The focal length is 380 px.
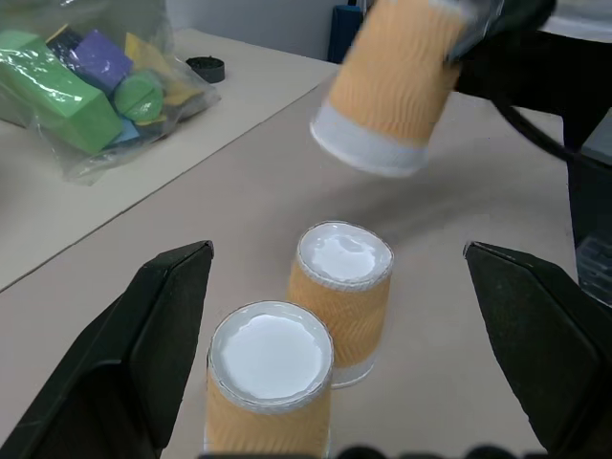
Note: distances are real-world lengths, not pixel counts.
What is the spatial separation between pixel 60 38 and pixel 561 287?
460 mm

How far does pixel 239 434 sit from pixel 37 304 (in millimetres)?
189

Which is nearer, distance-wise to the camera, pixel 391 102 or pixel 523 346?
pixel 523 346

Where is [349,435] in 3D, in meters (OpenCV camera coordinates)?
(0.023, 0.111, 0.202)

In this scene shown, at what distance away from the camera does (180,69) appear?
0.493 meters

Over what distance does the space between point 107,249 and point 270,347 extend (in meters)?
0.204

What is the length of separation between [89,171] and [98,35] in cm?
14.9

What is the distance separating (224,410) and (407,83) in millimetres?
179

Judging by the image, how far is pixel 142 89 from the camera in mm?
404

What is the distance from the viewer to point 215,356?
15.1cm

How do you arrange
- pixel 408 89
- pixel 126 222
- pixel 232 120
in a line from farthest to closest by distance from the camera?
1. pixel 232 120
2. pixel 126 222
3. pixel 408 89

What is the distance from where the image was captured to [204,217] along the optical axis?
336 mm

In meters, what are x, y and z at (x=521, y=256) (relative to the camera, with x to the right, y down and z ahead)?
(0.048, 0.006, 0.084)

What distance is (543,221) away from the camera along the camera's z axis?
36.7cm

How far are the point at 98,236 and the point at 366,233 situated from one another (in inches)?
8.82

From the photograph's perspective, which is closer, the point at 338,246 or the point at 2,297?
the point at 338,246

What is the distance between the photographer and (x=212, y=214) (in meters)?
0.340

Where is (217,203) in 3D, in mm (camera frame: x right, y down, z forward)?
(-83, -26, 353)

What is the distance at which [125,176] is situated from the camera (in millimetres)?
376

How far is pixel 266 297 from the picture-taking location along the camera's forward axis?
0.271 metres

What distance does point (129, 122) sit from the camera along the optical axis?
15.89 inches

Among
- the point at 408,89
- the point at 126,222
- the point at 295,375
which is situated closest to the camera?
the point at 295,375

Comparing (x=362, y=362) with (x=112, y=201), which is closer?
(x=362, y=362)
